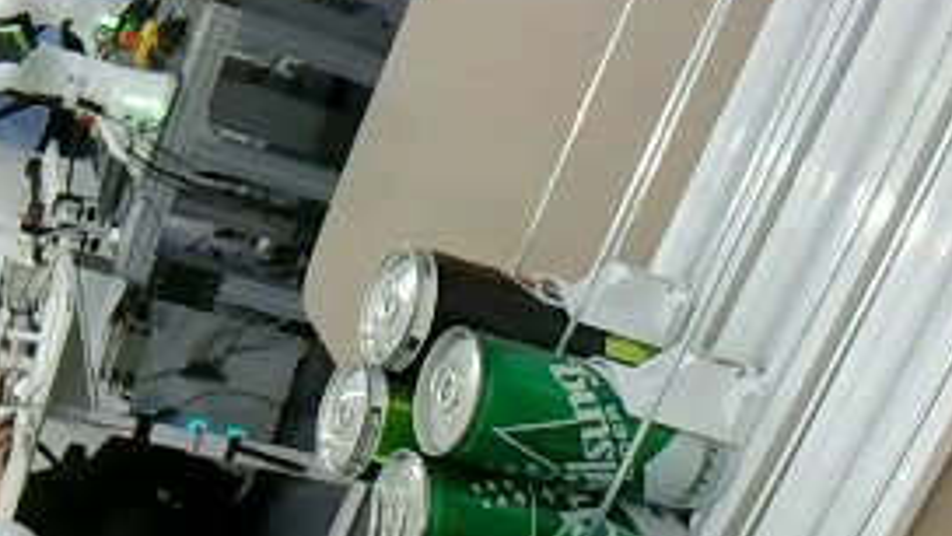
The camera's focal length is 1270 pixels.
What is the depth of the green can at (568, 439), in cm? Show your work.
Physical size ≈ 5.2 cm
Opposite edges: (556, 486), (589, 361)
Size in the image = √((589 - 556)² + (486 - 361)²) = 129 px
Distance = focal length × physical size / size in the image = 1270 × 5.2 / 129 = 51.2 cm
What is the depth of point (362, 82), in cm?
296.3
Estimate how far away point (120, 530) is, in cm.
324.5
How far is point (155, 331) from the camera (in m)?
3.419
